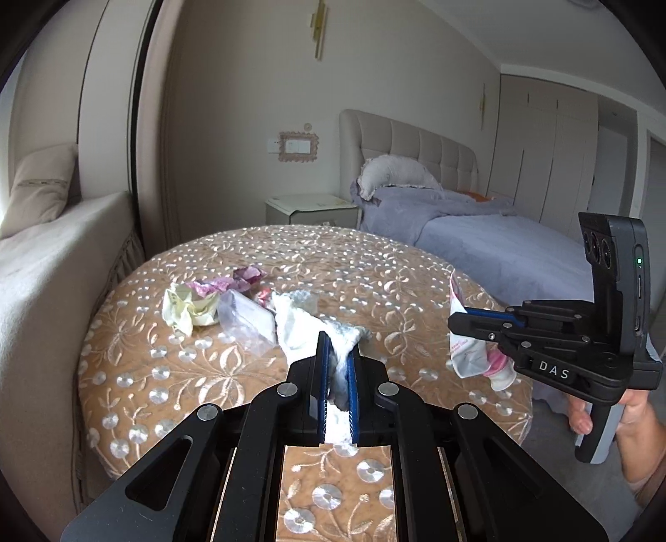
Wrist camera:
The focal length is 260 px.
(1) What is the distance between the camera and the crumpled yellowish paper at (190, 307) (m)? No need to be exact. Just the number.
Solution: 0.29
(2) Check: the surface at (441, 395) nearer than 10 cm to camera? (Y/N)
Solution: N.
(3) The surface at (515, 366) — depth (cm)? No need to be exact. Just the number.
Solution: 12
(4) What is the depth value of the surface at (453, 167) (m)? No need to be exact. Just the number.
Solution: 2.23
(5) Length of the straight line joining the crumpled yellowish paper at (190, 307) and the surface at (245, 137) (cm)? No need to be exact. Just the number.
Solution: 134
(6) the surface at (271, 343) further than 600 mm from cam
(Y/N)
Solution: N.
